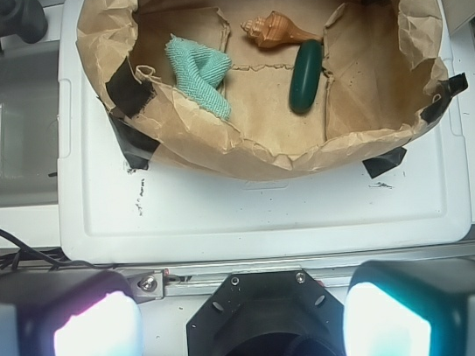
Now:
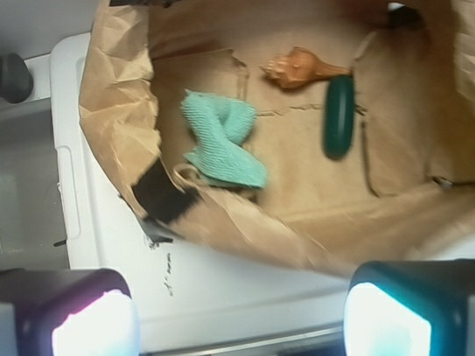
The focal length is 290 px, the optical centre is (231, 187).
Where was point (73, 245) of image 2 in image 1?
[62, 163]
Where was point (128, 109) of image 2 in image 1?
[113, 31]
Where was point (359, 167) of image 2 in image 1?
[319, 123]
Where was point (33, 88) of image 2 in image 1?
[47, 32]
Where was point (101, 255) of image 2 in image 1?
[84, 175]
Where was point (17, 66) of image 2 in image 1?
[35, 10]
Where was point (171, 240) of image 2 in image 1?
[146, 164]
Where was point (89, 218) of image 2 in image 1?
[79, 142]
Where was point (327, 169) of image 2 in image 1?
[290, 121]
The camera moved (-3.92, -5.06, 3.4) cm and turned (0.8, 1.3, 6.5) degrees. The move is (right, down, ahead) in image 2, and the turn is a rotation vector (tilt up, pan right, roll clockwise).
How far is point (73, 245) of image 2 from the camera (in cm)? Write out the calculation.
Same point in image 1: (62, 163)
Lens distortion: too large to triangulate
Depth ≈ 24.8 cm
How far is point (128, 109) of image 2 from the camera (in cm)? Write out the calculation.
Same point in image 1: (113, 31)
Lens distortion: too large to triangulate
Depth ≈ 15.2 cm
